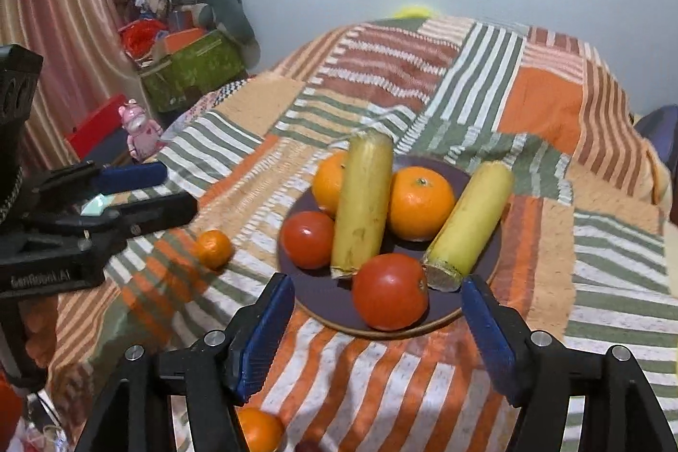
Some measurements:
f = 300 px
Operator: Can you estimate how wide the red tomato-like fruit at (390, 283) actually is? Tell me briefly.
Robot: 47 mm
Operator: What's nearer the camera in this picture, the red tomato-like fruit at (390, 283) or the dark round plate? Tell me briefly.
Robot: Should be the red tomato-like fruit.
